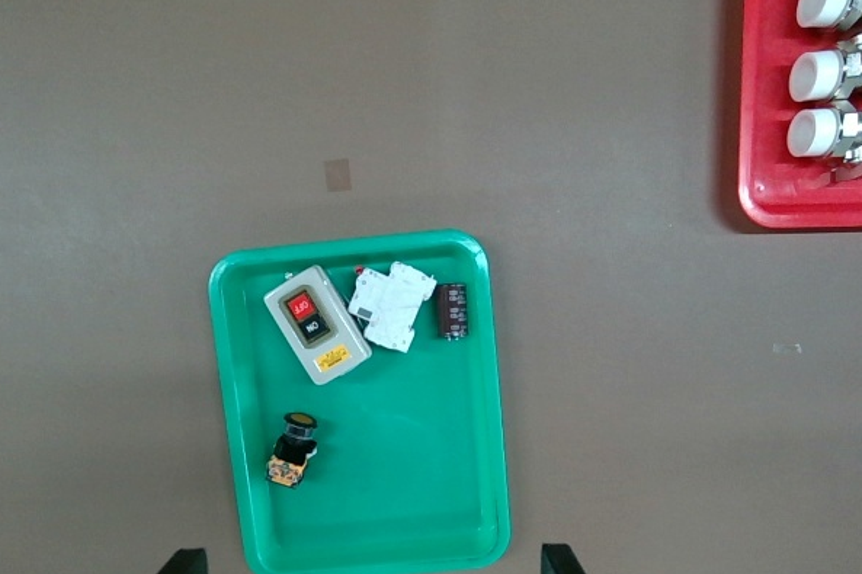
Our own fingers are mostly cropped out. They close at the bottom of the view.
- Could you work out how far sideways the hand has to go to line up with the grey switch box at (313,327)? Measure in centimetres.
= 7.9 to the left
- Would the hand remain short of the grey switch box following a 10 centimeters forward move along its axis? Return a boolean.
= true
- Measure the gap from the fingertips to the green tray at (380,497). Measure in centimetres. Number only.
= 42.1
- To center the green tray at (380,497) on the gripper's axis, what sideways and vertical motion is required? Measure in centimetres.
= 2.4 to the left and 13.1 down
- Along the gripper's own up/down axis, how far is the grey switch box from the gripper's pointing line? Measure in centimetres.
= 4.6 up
